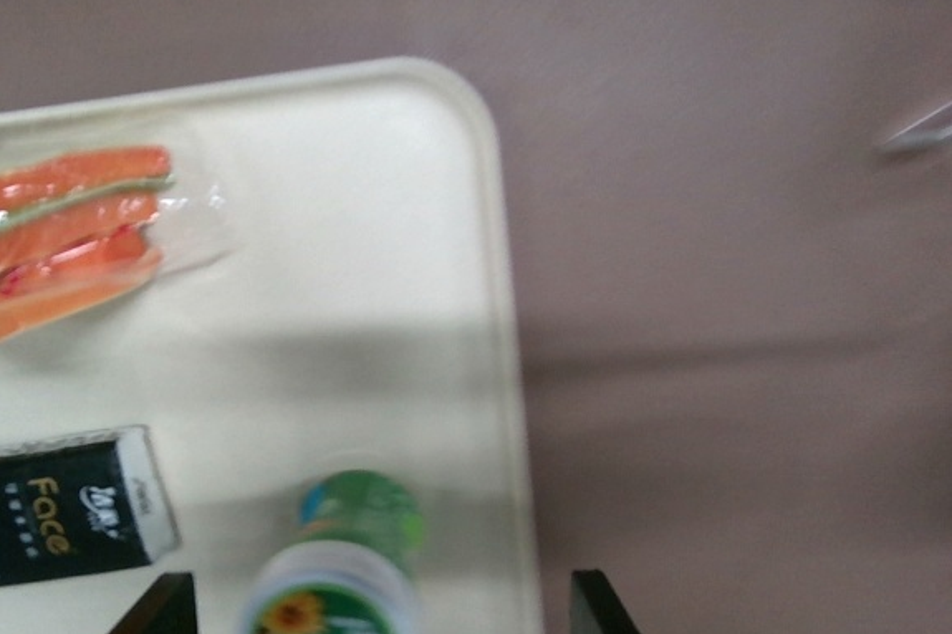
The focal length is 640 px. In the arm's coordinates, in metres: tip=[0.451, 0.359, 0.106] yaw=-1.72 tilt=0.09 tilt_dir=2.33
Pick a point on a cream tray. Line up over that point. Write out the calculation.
Cream tray: pixel (389, 209)
Going straight down, the gripper lands at: (422, 434)
Error right in the picture ≈ -0.011 m
Error up in the picture ≈ 0.090 m
Picture right, in the arm's axes = (cos(yaw), sin(yaw)) = (cos(-1.72), sin(-1.72)) = (-0.149, -0.989)
Picture up, in the arm's axes = (-sin(yaw), cos(yaw)) = (0.989, -0.149)
Move = error right × picture right + error up × picture up = -0.011 × (-0.149, -0.989) + 0.090 × (0.989, -0.149) = (0.091, -0.003) m
Target = tip + move = (0.451, 0.359) + (0.091, -0.003) = (0.542, 0.356) m
Distance to move = √(0.091² + (-0.003)²) = 0.091 m
Already lined up (within 0.02 m)? 0.091 ≥ 0.02, so no
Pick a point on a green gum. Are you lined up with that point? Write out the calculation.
Green gum: pixel (336, 613)
Going straight down, the gripper lands at: (422, 434)
Error right in the picture ≈ -0.018 m
Error up in the picture ≈ -0.023 m
Picture right, in the arm's axes = (cos(yaw), sin(yaw)) = (cos(-1.72), sin(-1.72)) = (-0.149, -0.989)
Picture up, in the arm's axes = (-sin(yaw), cos(yaw)) = (0.989, -0.149)
Move = error right × picture right + error up × picture up = -0.018 × (-0.149, -0.989) + (-0.023) × (0.989, -0.149) = (-0.020, 0.021) m
Target = tip + move = (0.451, 0.359) + (-0.020, 0.021) = (0.431, 0.380) m
Distance to move = √((-0.020)² + 0.021²) = 0.029 m
Lined up (within 0.02 m)? 0.029 ≥ 0.02, so no
